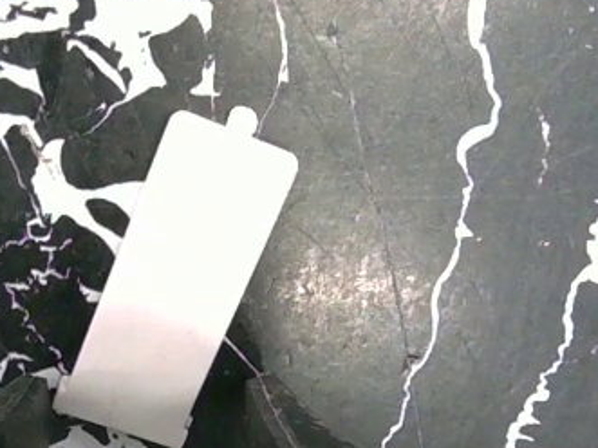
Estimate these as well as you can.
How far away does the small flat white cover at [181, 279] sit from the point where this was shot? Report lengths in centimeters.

That's 14.3 centimeters.

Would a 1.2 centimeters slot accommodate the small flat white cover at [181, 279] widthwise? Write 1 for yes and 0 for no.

0

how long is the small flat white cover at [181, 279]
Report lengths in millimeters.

I'd guess 66 millimeters.

